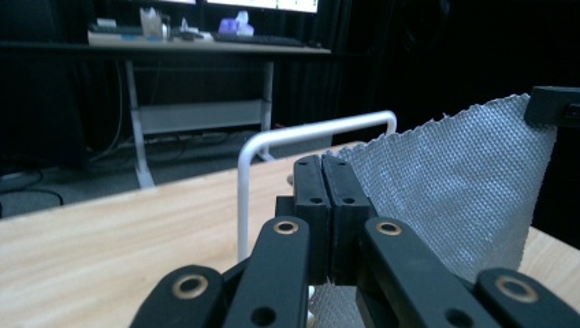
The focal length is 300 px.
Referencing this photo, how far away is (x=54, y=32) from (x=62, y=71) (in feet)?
0.481

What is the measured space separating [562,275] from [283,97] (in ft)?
6.932

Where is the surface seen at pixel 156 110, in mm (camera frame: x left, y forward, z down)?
(688, 1523, -280)

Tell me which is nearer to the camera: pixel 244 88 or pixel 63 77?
pixel 63 77

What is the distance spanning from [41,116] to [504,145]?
5.523 ft

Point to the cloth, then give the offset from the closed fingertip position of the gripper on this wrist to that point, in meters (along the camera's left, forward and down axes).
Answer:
(452, 192), offset (-0.094, 0.076, 0.010)

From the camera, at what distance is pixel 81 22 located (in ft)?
4.977

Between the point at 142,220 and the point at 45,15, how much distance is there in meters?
1.184

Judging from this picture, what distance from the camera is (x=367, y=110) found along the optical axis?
152.1 cm

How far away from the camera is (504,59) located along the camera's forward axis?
108.8cm

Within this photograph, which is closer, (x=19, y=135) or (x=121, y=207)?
(x=121, y=207)

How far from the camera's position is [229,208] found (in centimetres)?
43.4

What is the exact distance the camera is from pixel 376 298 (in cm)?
6.9

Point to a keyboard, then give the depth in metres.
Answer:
(263, 40), 1.358 metres

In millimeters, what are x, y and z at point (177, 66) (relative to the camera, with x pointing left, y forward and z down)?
(680, 1779, -590)

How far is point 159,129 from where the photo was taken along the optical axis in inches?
62.13

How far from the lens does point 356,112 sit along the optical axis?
1564 millimetres

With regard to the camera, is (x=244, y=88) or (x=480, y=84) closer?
(x=480, y=84)

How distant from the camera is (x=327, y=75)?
2478 mm
